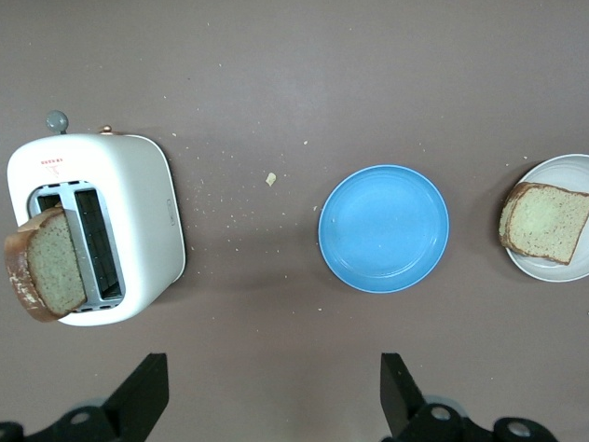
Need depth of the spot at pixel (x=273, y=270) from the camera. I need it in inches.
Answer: Maybe 22.8 inches.
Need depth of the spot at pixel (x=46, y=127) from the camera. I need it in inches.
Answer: Maybe 21.2 inches.
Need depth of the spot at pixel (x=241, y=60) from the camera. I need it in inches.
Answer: Maybe 20.5 inches.
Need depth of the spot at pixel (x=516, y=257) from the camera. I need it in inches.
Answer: Maybe 22.0 inches.
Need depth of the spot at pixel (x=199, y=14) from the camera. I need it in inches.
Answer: Maybe 20.1 inches.
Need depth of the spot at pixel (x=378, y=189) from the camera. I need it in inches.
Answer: Maybe 21.7 inches.
